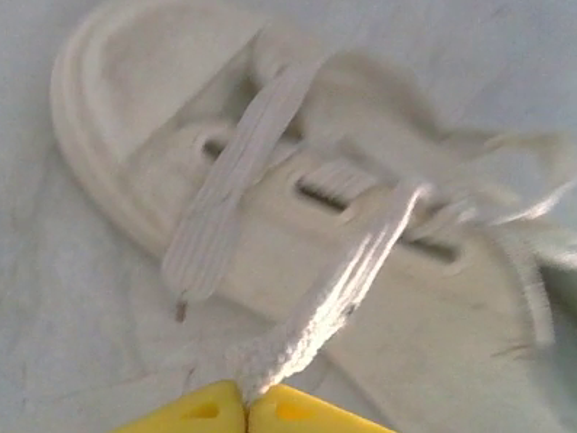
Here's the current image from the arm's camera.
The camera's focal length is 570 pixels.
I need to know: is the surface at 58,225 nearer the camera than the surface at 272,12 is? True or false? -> true
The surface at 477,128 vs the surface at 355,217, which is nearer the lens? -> surface at 355,217
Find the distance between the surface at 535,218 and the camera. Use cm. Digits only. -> 16.3
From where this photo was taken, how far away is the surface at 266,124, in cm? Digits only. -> 17.3
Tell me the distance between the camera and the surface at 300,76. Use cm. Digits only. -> 18.3
